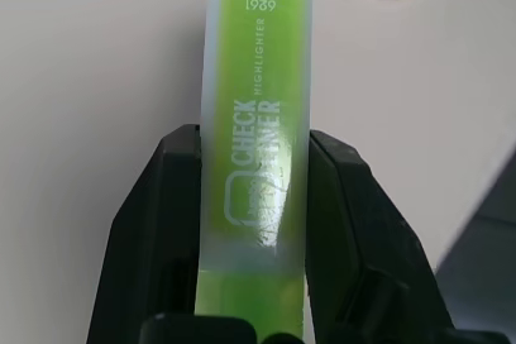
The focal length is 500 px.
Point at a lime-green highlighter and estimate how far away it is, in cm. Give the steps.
Location: (254, 127)
Edge pixels: (202, 136), (308, 140)
Apparent span = √((308 − 202)² + (140 − 136)²) = 106 px
Actual span ≈ 2.3 cm
Depth = focal length × actual span ÷ apparent span = 500 × 2.3 ÷ 106 = 10.8 cm
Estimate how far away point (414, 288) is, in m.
0.07
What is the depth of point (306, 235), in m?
0.10
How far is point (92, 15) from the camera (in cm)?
18.3
